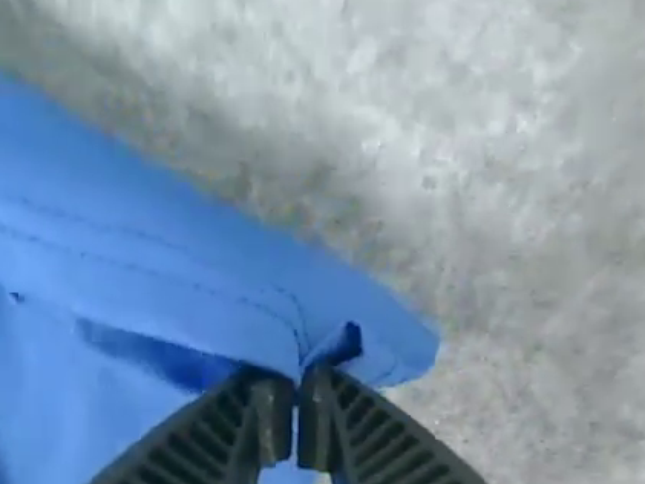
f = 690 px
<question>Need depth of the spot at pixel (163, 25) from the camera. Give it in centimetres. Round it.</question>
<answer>Approx. 17 cm</answer>
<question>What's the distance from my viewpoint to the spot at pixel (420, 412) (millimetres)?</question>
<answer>Approx. 191 mm</answer>
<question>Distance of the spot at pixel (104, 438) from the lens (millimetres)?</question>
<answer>Approx. 169 mm</answer>
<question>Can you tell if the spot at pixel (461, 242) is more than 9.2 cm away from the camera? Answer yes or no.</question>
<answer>Yes</answer>
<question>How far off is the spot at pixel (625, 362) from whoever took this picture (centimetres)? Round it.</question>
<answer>Approx. 20 cm</answer>
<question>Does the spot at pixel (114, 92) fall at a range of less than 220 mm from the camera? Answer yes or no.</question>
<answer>Yes</answer>
